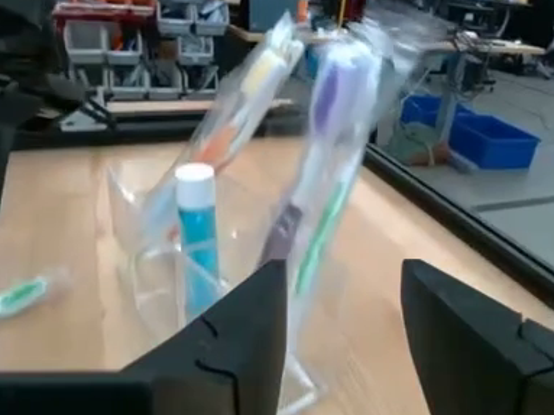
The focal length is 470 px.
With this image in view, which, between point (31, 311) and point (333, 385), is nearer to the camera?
point (333, 385)

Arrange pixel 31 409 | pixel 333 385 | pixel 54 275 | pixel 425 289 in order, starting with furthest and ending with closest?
1. pixel 54 275
2. pixel 333 385
3. pixel 425 289
4. pixel 31 409

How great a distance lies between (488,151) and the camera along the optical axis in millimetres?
2830

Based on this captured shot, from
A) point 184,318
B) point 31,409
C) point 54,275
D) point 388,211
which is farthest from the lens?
point 388,211

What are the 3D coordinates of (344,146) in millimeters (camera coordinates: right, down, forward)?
(30, -27, 206)

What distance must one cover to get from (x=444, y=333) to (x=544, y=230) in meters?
2.50

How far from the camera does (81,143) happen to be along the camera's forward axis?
542 mm

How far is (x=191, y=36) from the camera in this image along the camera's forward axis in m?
2.05

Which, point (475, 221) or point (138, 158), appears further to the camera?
point (138, 158)

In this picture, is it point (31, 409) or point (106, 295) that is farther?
point (106, 295)

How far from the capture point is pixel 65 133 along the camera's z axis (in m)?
0.53

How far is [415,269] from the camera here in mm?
98

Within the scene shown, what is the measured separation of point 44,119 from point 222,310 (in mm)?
320

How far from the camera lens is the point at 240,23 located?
213.5cm

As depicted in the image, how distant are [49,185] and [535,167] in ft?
10.52

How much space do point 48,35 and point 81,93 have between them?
56 mm

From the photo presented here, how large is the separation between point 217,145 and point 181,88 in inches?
78.45

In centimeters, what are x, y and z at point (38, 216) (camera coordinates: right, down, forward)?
(-20.1, 0.7, 40.3)

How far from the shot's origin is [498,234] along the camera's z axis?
1.308ft

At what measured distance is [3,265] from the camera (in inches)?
13.36

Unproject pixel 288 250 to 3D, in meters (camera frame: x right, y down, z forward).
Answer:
(0.006, 0.020, 0.223)

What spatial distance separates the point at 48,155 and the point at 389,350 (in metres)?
0.42

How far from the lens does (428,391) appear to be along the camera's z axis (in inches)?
3.50
